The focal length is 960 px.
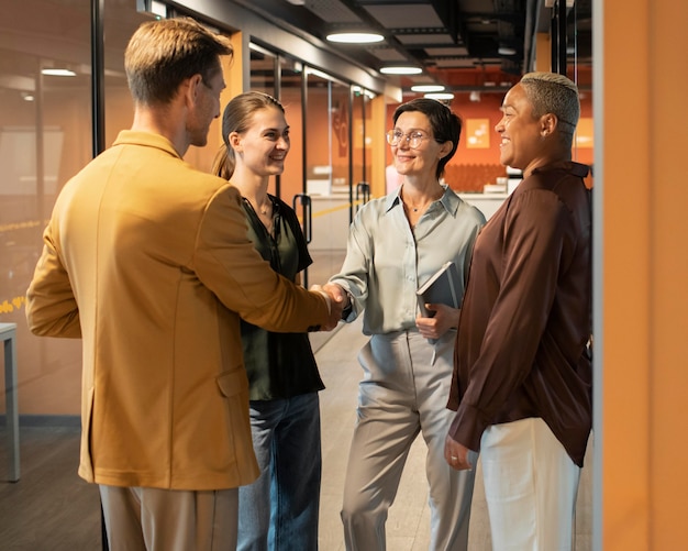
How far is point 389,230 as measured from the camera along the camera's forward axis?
305cm

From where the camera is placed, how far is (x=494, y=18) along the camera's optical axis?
36.3 ft

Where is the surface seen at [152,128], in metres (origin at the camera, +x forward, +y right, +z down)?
(2.05, -0.41, -0.31)

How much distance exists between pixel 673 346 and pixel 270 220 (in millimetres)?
1653

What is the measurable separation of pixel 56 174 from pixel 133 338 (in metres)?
1.78

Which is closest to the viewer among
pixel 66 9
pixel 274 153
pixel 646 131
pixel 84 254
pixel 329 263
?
pixel 646 131

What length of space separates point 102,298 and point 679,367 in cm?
114

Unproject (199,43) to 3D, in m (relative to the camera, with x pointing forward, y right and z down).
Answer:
(2.04, -0.31, -0.49)

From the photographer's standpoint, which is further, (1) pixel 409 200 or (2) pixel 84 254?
(1) pixel 409 200

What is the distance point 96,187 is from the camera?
6.54ft

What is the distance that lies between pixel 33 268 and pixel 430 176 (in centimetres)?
144

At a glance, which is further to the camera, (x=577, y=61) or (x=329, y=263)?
(x=329, y=263)

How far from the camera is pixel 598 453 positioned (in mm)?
1580

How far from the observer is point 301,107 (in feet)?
29.4

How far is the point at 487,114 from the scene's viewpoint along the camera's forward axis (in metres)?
22.8

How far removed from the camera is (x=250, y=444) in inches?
84.7

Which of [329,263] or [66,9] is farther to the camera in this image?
[329,263]

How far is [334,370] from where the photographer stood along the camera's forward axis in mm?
8141

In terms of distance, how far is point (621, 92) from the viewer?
149 centimetres

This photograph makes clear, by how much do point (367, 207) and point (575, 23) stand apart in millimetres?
1084

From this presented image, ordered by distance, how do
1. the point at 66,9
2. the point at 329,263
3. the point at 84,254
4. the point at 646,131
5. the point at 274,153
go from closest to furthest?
1. the point at 646,131
2. the point at 84,254
3. the point at 274,153
4. the point at 66,9
5. the point at 329,263

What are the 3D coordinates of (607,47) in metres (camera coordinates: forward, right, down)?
(1.50, 0.41, -0.36)

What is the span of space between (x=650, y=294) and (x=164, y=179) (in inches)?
38.8
